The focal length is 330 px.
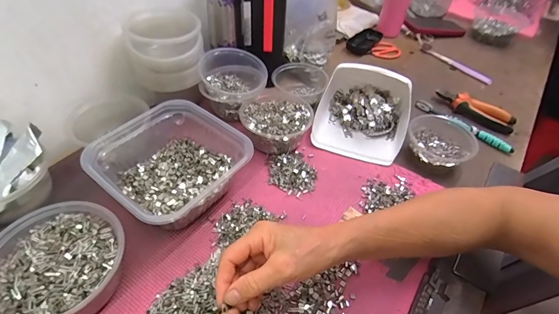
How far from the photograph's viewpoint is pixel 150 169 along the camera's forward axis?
48.7 centimetres

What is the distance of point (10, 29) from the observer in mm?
420

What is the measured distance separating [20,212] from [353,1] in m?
0.987

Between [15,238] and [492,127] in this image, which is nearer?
[15,238]

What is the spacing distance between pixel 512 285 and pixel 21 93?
940 mm

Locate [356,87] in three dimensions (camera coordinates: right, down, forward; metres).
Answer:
(0.150, -0.137, 0.647)

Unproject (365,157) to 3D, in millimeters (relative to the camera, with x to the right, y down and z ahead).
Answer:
(143, 0, 545)

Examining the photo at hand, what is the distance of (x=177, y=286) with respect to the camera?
37.5 centimetres

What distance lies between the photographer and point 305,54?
0.674 meters

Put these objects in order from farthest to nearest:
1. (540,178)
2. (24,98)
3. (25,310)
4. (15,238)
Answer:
1. (540,178)
2. (24,98)
3. (15,238)
4. (25,310)

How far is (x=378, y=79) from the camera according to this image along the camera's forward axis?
597 mm

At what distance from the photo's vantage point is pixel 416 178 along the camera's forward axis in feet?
1.705

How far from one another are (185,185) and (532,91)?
2.579 ft

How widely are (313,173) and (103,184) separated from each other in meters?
0.286

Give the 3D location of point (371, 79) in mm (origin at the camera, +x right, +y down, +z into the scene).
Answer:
(170, -142, 607)

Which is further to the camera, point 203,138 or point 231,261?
point 203,138

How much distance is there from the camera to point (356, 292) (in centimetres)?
39.2

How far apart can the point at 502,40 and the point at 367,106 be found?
545 mm

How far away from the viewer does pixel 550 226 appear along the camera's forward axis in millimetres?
310

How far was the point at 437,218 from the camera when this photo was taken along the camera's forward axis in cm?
34.9

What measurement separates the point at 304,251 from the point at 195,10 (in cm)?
51.6

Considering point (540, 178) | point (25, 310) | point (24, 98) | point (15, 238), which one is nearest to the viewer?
point (25, 310)

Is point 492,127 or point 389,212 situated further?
point 492,127
